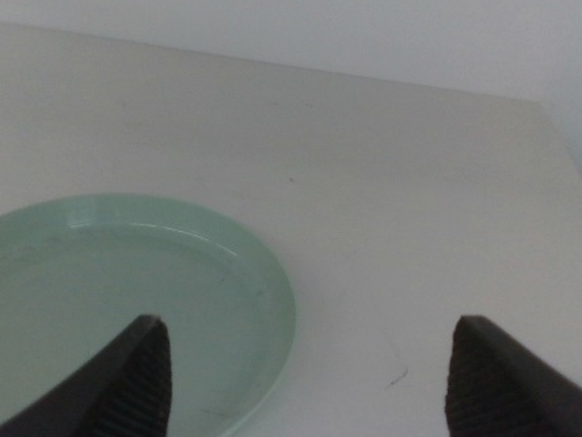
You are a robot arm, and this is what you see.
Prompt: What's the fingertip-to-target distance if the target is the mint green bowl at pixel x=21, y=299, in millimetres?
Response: about 247 millimetres

